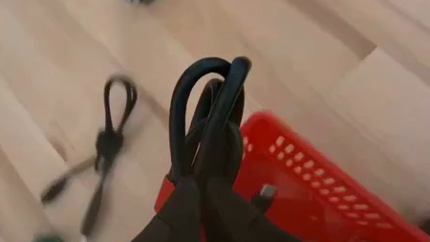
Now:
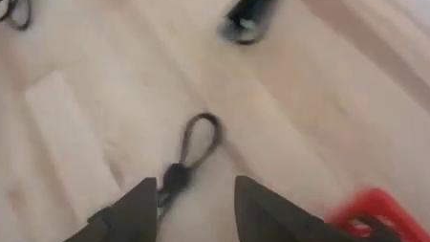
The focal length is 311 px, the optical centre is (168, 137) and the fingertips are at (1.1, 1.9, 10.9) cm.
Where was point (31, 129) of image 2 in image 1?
out of view
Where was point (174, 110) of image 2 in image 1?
[94, 78]
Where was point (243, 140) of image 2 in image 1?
[158, 88]
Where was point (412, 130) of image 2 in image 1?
[311, 51]
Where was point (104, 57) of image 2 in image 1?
[28, 45]
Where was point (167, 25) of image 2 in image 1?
out of view
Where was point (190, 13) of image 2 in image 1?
out of view
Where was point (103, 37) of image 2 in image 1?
[23, 25]
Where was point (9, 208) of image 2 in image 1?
out of view
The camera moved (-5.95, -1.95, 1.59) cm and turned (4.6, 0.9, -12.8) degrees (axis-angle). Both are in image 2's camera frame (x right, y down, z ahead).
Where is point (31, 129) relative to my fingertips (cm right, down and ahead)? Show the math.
Match in image 1: out of view, so can't triangulate
Depth: about 28.0 cm
Right of the camera: about -12.5 cm
Down from the camera: about -0.7 cm
Offset = (right, down, depth) - fingertips = (-12.5, -0.7, 28.0) - (1.1, 1.9, 10.9) = (-13.6, -2.6, 17.1) cm
Between the fingers? no
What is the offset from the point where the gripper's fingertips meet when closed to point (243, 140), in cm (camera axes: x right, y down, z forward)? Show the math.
Match in image 1: (158, 88)
Lens distortion: small
Without the rotation = (158, 88) rotated by (-4.6, -0.9, 12.8) degrees = (162, 112)
Shift in x = 162 - 243 = -81 px
Pixels from centre = 162 - 168 = -6 px
Depth = (focal length * move right - pixels from centre * move ahead) / shift = (311 * (-5.95) - (-6) * 1.59) / (-81) = (-1850.45 - (-9.54)) / (-81) = -1840.91 / (-81) = 22.7 cm
Right of the camera = (x - centre x) * depth / focal length = (243 - 168) * 22.7 / 311 = 5.5 cm
Down from the camera = (y - centre y) * depth / focal length = (140 - 137) * 22.7 / 311 = 0.2 cm
Offset = (right, down, depth) - fingertips = (5.5, 0.2, 22.7) - (1.1, 1.9, 10.9) = (4.4, -1.7, 11.8) cm
Between the fingers? no
